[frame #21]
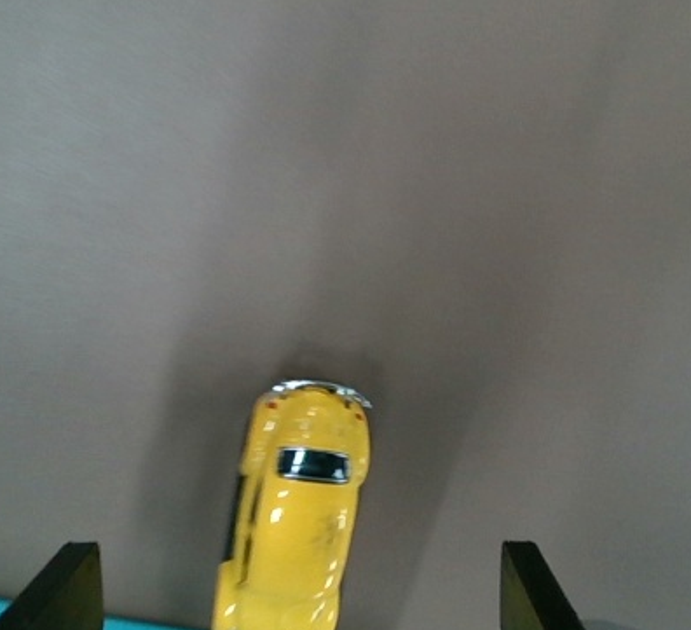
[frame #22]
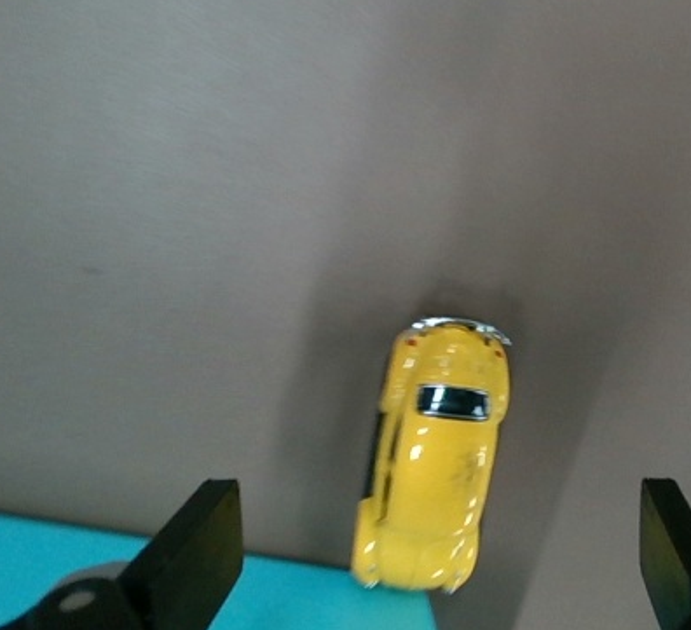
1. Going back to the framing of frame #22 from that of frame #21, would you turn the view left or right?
Left
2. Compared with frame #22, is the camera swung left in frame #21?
No
